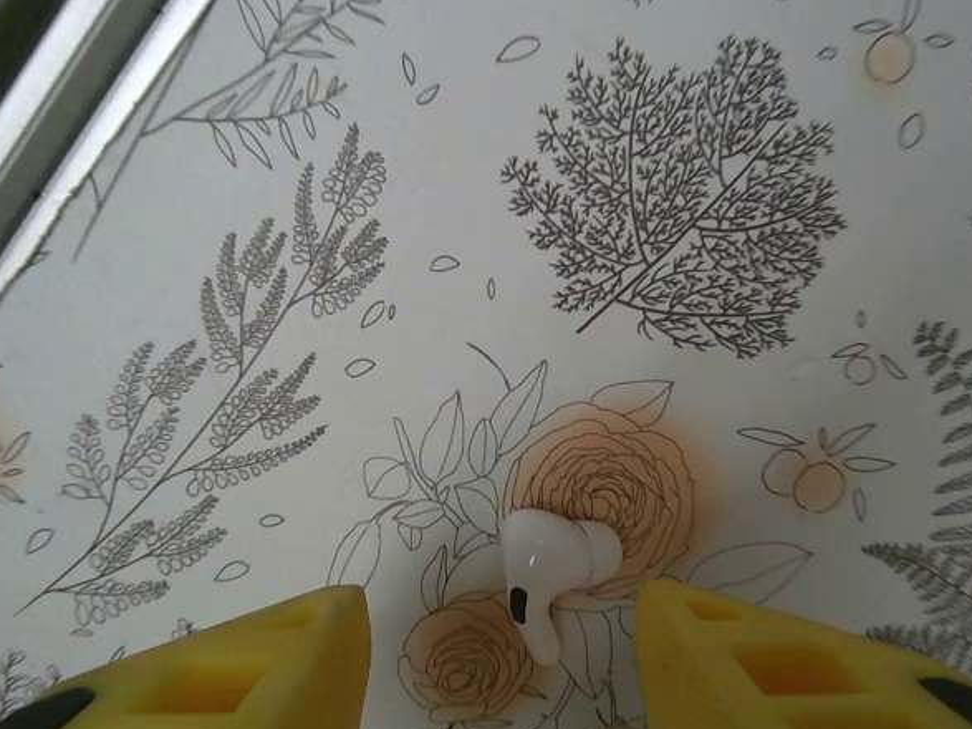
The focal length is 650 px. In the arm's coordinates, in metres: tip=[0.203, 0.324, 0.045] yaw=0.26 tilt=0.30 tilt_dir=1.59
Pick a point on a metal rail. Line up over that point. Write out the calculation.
Metal rail: pixel (43, 120)
Spot straight below the gripper: (491, 543)
Gap right in the picture ≈ -0.077 m
Gap up in the picture ≈ 0.077 m
Picture right, in the arm's axes = (cos(yaw), sin(yaw)) = (cos(0.26), sin(0.26)) = (0.966, 0.257)
Picture up, in the arm's axes = (-sin(yaw), cos(yaw)) = (-0.257, 0.966)
Move = gap right × picture right + gap up × picture up = -0.077 × (0.966, 0.257) + 0.077 × (-0.257, 0.966) = (-0.094, 0.055) m
New position = tip + move = (0.203, 0.324) + (-0.094, 0.055) = (0.109, 0.379) m
Distance to move = √((-0.094)² + 0.055²) = 0.109 m
Lined up before the move (within 0.02 m)? 0.109 ≥ 0.02, so no
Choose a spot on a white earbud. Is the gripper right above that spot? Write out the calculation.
White earbud: pixel (553, 570)
Spot straight below the gripper: (491, 543)
Gap right in the picture ≈ 0.011 m
Gap up in the picture ≈ -0.003 m
Picture right, in the arm's axes = (cos(yaw), sin(yaw)) = (cos(0.26), sin(0.26)) = (0.966, 0.257)
Picture up, in the arm's axes = (-sin(yaw), cos(yaw)) = (-0.257, 0.966)
Move = gap right × picture right + gap up × picture up = 0.011 × (0.966, 0.257) + (-0.003) × (-0.257, 0.966) = (0.011, 0.000) m
New position = tip + move = (0.203, 0.324) + (0.011, 0.000) = (0.214, 0.324) m
Distance to move = √(0.011² + 0.000²) = 0.011 m
Lined up (within 0.02 m)? 0.011 < 0.02, so yes
